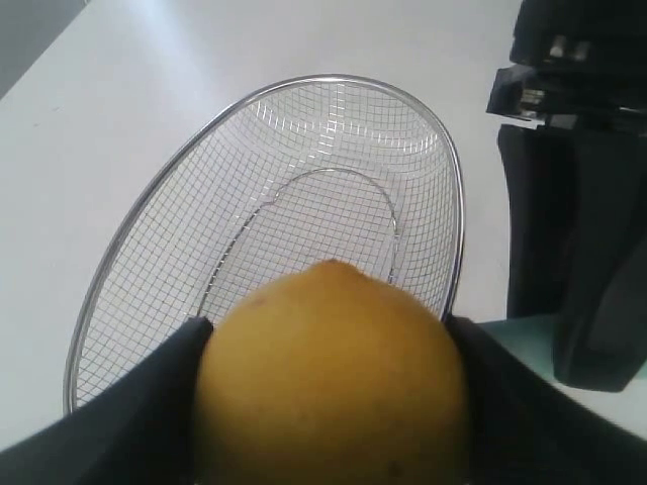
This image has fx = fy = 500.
- distance camera to the surface at x=618, y=259 (millimeters): 119
- measured depth of the surface at x=298, y=463 (millimeters): 77
- depth of the surface at x=351, y=382 (millimeters): 81
